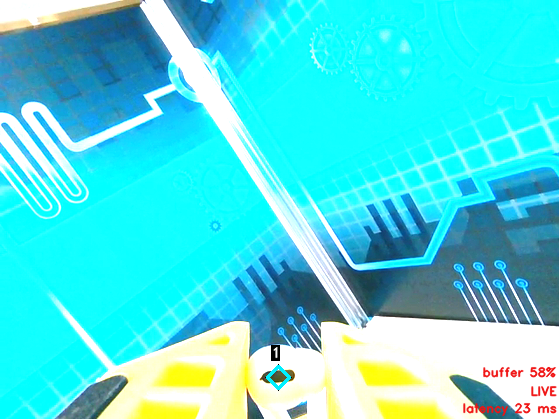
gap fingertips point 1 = 1.3 centimeters
